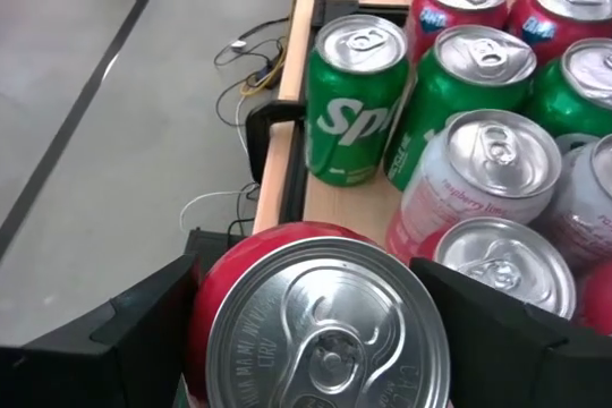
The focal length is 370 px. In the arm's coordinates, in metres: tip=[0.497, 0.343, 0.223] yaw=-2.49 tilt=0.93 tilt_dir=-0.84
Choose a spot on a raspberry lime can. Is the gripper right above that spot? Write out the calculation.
Raspberry lime can: pixel (486, 175)
Spot straight below the gripper: (305, 271)
Gap right in the image ≈ 0.087 m
Gap up in the image ≈ 0.063 m
Image right, in the arm's axes = (cos(yaw), sin(yaw)) = (cos(-2.49), sin(-2.49)) = (-0.795, -0.606)
Image up, in the arm's axes = (-sin(yaw), cos(yaw)) = (0.606, -0.795)
Move = gap right × image right + gap up × image up = 0.087 × (-0.795, -0.606) + 0.063 × (0.606, -0.795) = (-0.031, -0.103) m
New position = tip + move = (0.497, 0.343) + (-0.031, -0.103) = (0.466, 0.240) m
Length of the move = √((-0.031)² + (-0.103)²) = 0.108 m
Lined up (within 0.02 m)? 0.108 ≥ 0.02, so no
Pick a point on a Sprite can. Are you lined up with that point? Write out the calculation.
Sprite can: pixel (579, 102)
Spot straight below the gripper: (305, 271)
Gap right in the image ≈ 0.151 m
Gap up in the image ≈ 0.110 m
Image right, in the arm's axes = (cos(yaw), sin(yaw)) = (cos(-2.49), sin(-2.49)) = (-0.795, -0.606)
Image up, in the arm's axes = (-sin(yaw), cos(yaw)) = (0.606, -0.795)
Move = gap right × image right + gap up × image up = 0.151 × (-0.795, -0.606) + 0.110 × (0.606, -0.795) = (-0.053, -0.179) m
New position = tip + move = (0.497, 0.343) + (-0.053, -0.179) = (0.444, 0.164) m
Length of the move = √((-0.053)² + (-0.179)²) = 0.187 m
Lined up (within 0.02 m)? 0.187 ≥ 0.02, so no
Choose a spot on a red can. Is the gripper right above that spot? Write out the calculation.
Red can: pixel (549, 23)
Spot straight below the gripper: (305, 271)
Gap right in the image ≈ 0.161 m
Gap up in the image ≈ 0.179 m
Image right, in the arm's axes = (cos(yaw), sin(yaw)) = (cos(-2.49), sin(-2.49)) = (-0.795, -0.606)
Image up, in the arm's axes = (-sin(yaw), cos(yaw)) = (0.606, -0.795)
Move = gap right × image right + gap up × image up = 0.161 × (-0.795, -0.606) + 0.179 × (0.606, -0.795) = (-0.020, -0.240) m
New position = tip + move = (0.497, 0.343) + (-0.020, -0.240) = (0.477, 0.103) m
Length of the move = √((-0.020)² + (-0.240)²) = 0.241 m
Lined up (within 0.02 m)? 0.241 ≥ 0.02, so no
